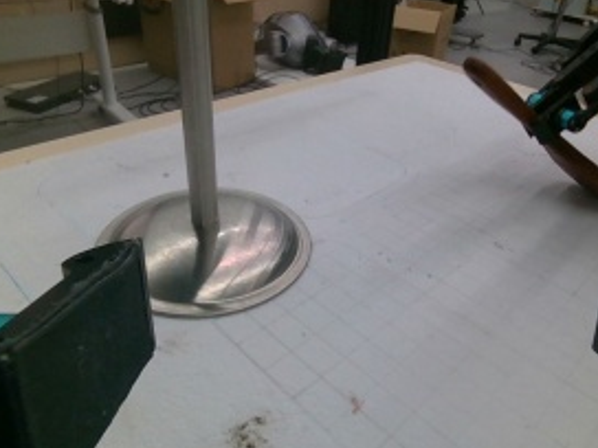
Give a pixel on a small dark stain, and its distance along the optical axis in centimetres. (247, 435), 22.7 centimeters
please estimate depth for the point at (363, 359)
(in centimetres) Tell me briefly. 26.7 centimeters.
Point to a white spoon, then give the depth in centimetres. I don't see any white spoon in this image.
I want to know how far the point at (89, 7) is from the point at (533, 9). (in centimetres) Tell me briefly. About 426.4 centimeters, straight-line.
